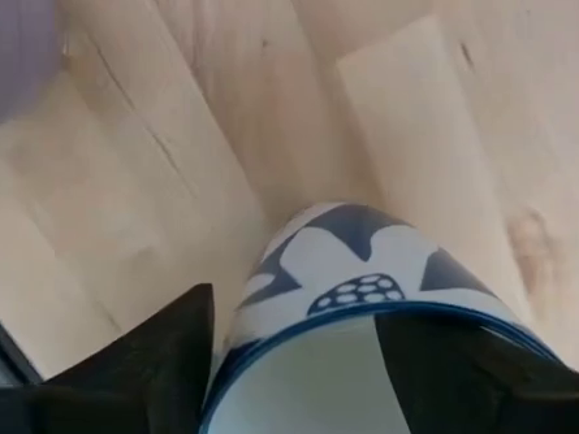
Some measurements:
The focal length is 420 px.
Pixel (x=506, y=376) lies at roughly 6.3 cm from the camera.
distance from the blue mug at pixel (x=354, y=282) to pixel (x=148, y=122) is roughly 12.2 cm
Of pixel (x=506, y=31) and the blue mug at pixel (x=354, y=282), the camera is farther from pixel (x=506, y=31).
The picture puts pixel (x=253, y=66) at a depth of 16.4 cm.
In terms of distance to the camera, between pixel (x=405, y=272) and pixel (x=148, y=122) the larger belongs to pixel (x=148, y=122).
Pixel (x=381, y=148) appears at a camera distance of 17.4 cm.
